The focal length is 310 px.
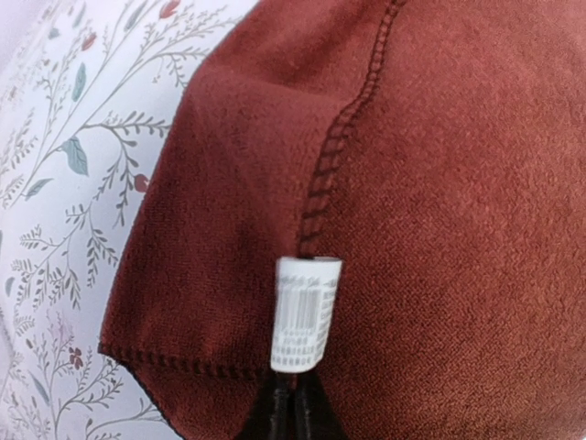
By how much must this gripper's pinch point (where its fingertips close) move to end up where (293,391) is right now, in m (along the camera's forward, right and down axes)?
(-0.019, 0.001, -0.005)

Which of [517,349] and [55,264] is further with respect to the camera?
[55,264]

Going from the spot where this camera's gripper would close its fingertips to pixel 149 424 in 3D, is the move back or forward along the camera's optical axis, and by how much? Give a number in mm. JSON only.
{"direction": "forward", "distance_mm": 22}

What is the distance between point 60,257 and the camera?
5.63 inches

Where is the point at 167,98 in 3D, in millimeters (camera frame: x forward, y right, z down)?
(130, -57, -54)

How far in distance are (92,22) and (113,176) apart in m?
0.14

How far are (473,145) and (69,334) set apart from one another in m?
0.21

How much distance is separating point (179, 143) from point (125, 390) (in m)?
0.12

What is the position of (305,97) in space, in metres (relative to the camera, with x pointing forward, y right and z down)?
(0.093, 0.005, -0.037)

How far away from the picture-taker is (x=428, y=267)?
8.8 centimetres

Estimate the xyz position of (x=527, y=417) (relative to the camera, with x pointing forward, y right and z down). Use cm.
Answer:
(6.9, 8.1, 6.9)

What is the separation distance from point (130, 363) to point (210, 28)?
15.6cm

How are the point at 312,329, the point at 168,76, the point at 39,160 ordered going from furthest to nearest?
1. the point at 39,160
2. the point at 168,76
3. the point at 312,329

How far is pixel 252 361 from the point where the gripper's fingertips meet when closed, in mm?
14

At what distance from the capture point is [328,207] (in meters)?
0.10

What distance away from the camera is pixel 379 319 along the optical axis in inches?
3.52

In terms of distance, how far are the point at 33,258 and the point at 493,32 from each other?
0.894ft

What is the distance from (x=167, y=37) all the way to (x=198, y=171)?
88 millimetres

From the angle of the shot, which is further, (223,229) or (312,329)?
(223,229)

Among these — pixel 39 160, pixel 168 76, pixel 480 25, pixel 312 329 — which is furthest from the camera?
pixel 39 160

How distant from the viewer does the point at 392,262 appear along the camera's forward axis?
9.1 cm

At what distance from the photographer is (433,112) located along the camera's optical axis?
93 mm

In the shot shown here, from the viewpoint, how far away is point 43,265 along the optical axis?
148 mm

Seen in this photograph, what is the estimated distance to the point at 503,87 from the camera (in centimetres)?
8.7

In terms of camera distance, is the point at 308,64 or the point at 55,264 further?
the point at 55,264

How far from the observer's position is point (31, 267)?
15.3cm

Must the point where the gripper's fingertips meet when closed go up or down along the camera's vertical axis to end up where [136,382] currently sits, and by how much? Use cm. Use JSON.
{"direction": "down", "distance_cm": 2.6}
